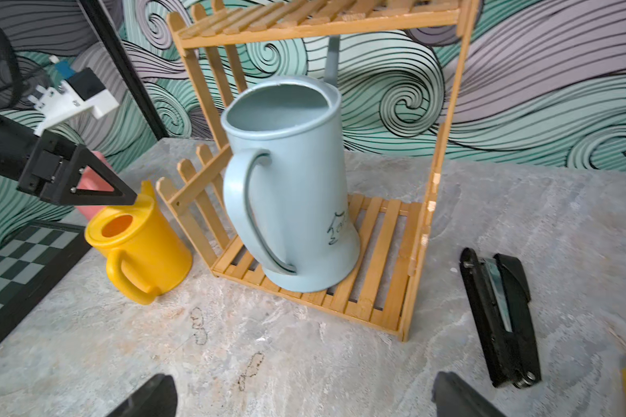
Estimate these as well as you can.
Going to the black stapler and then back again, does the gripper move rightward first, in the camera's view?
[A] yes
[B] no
[A]
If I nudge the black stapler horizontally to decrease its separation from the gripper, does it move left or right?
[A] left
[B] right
[A]
